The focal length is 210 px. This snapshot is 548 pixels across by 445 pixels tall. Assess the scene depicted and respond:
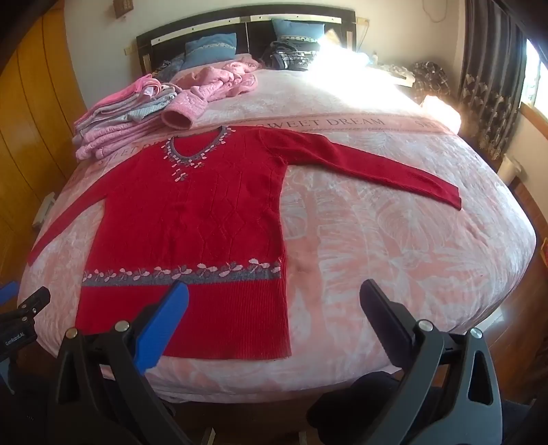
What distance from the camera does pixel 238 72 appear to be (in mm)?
892

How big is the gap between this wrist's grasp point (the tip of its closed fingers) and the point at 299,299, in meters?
0.145

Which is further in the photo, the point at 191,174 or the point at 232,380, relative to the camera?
the point at 191,174

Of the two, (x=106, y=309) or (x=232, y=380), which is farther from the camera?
(x=106, y=309)

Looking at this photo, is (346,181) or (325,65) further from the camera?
(325,65)

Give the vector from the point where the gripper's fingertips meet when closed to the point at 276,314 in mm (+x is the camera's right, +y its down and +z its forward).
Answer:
(0, 74, 114)

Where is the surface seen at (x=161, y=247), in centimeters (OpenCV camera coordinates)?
(-18.9, 3.8, 31.2)

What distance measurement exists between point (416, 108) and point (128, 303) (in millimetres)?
1179

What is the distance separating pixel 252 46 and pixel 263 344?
6.235 feet

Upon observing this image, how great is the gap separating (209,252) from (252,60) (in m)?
1.378

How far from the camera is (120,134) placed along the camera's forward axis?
0.542m

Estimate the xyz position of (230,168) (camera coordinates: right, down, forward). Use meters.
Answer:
(-0.092, -0.116, 0.421)

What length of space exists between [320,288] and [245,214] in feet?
0.555

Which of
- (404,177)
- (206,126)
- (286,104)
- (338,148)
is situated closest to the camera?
(404,177)

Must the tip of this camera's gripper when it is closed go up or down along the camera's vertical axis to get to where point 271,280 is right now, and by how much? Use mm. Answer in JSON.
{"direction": "down", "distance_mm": 39}

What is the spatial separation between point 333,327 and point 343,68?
158.4 cm

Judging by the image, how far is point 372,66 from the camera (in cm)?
130.0

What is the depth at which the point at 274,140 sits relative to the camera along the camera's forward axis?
0.480 meters

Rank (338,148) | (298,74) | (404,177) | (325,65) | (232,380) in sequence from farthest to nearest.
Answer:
(325,65)
(298,74)
(338,148)
(404,177)
(232,380)

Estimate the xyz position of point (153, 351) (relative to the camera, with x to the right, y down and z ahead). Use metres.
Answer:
(-0.051, 0.053, 0.065)

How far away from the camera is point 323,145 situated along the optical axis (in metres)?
0.455

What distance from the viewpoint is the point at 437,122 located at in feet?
2.079

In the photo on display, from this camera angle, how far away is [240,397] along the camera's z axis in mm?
202

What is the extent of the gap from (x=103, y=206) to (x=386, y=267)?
1.998 ft

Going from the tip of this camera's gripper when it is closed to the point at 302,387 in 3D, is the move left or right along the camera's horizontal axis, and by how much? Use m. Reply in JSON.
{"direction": "right", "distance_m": 0.032}

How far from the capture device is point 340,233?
31.8cm

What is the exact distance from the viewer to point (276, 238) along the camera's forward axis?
1.034 ft
